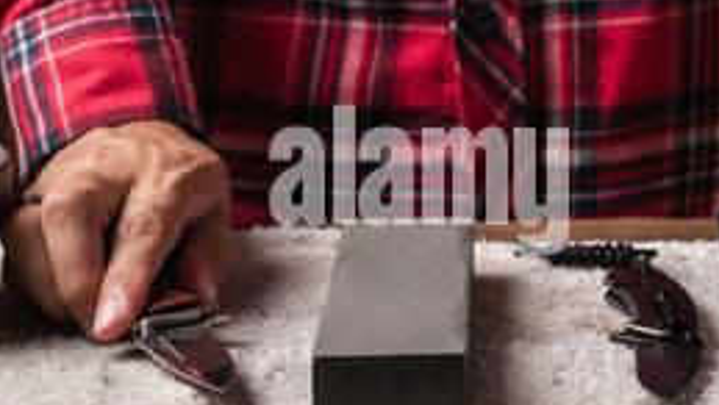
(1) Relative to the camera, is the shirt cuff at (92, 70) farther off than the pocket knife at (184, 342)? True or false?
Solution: true
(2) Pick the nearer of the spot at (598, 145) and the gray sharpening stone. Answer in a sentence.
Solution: Weighing the spot at (598, 145) against the gray sharpening stone for camera distance, the nearer is the gray sharpening stone.
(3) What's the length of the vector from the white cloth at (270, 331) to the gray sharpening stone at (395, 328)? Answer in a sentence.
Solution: The Euclidean distance from the white cloth at (270, 331) to the gray sharpening stone at (395, 328) measures 0.13m.
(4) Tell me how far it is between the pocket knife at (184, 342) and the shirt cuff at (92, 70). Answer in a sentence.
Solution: The vector from the pocket knife at (184, 342) to the shirt cuff at (92, 70) has a length of 0.30m.
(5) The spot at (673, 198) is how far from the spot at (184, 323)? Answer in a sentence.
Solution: Going straight from the spot at (184, 323) to the spot at (673, 198) covers 0.58m.
